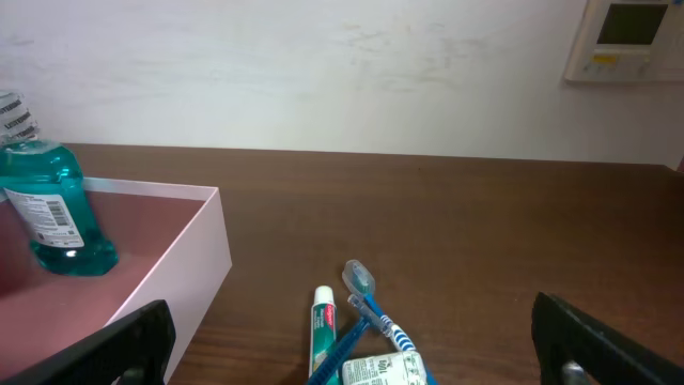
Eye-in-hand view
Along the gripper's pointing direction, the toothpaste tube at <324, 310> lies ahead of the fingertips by 143 mm.
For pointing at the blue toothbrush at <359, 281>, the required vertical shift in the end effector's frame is down.
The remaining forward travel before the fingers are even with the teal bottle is 184 mm.
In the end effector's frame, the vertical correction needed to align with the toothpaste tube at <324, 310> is 133 mm down.
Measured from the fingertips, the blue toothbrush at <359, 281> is 229 mm away.
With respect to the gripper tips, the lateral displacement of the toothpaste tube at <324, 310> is 13 mm to the left.
